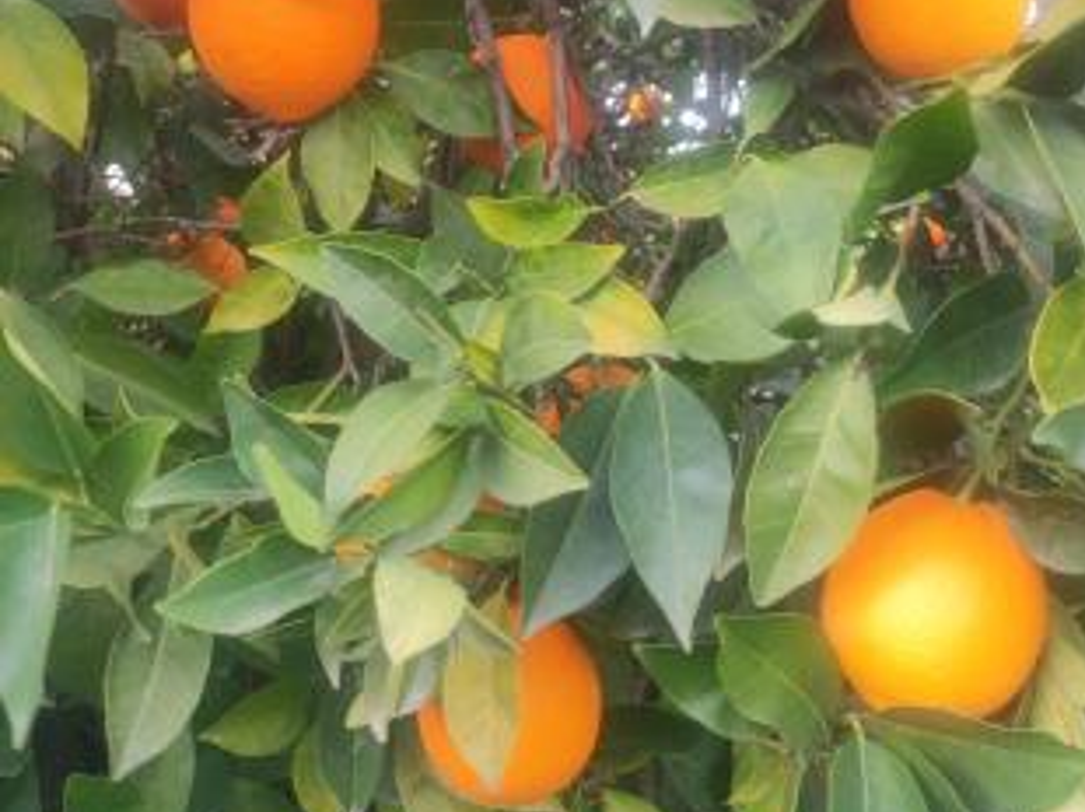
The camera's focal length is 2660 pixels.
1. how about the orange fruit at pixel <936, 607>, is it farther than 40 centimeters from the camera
Yes.
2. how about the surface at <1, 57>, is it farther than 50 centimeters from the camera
Yes.
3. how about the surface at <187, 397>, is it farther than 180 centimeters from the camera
No.
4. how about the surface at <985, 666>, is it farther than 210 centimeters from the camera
No.
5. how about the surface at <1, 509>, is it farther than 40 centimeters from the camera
Yes.
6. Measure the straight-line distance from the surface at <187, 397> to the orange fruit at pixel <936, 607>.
Just about 32.4 centimeters.
